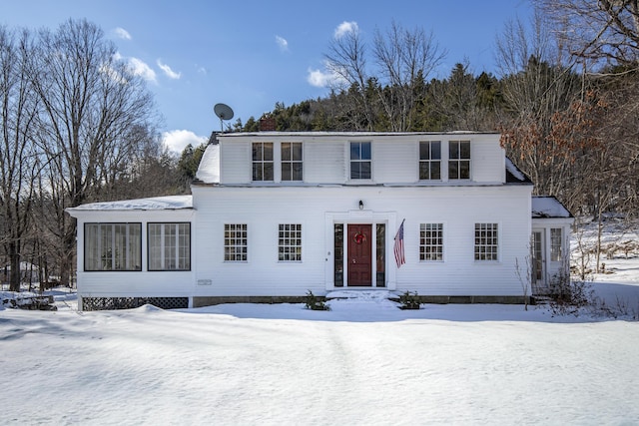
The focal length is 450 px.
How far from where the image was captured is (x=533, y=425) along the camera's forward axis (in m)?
4.86

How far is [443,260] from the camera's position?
49.0ft

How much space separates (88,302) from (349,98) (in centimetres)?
2717

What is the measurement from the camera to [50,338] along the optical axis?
8523 millimetres

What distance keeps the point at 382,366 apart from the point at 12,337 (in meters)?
6.87

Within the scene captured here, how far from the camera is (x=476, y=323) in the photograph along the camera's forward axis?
11.3m

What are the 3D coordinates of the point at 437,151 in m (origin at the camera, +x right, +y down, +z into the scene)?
(4.01, -2.10, 15.23)

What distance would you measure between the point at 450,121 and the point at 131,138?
928 inches

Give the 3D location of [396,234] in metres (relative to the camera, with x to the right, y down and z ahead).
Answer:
(2.54, 0.72, 14.76)

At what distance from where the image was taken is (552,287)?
51.1 ft

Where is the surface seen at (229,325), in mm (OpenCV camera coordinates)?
(-2195, 2740, 10914)

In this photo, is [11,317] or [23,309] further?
[23,309]

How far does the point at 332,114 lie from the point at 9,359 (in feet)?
114

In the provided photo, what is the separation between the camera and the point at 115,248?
15.2m

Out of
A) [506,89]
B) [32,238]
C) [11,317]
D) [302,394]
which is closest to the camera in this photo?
[302,394]

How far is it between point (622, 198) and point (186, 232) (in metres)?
13.0

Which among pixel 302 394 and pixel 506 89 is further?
pixel 506 89

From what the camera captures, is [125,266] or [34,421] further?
[125,266]

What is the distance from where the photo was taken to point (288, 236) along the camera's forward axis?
15047 mm

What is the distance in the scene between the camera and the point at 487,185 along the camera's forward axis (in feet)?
48.4

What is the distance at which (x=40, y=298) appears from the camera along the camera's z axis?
16406mm

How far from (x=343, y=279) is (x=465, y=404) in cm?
967

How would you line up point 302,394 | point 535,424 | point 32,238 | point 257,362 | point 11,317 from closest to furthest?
1. point 535,424
2. point 302,394
3. point 257,362
4. point 11,317
5. point 32,238
